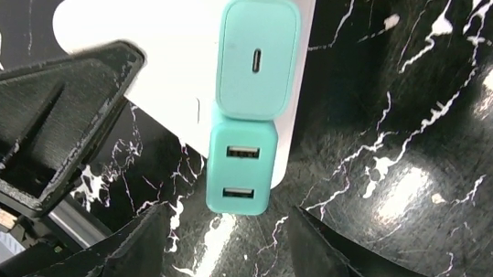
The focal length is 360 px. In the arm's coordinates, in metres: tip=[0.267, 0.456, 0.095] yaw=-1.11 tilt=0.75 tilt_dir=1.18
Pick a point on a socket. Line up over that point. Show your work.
Socket: at (162, 28)
Spot straight below the gripper: (225, 214)
Error right in the picture ≈ -0.040 m
Error up in the picture ≈ 0.075 m
Picture right, in the arm's axes = (cos(yaw), sin(yaw)) = (cos(-1.11), sin(-1.11)) = (0.445, -0.896)
Picture up, in the arm's axes = (-sin(yaw), cos(yaw)) = (0.896, 0.445)
Move = error right * picture right + error up * picture up = -0.040 * (0.445, -0.896) + 0.075 * (0.896, 0.445) = (0.049, 0.069) m
New position = tip + move = (0.267, 0.456) + (0.049, 0.069) = (0.316, 0.525) m
Distance to move = sqrt(0.049^2 + 0.069^2) = 0.085 m
Lined up before the move (within 0.02 m)? 0.085 >= 0.02, so no
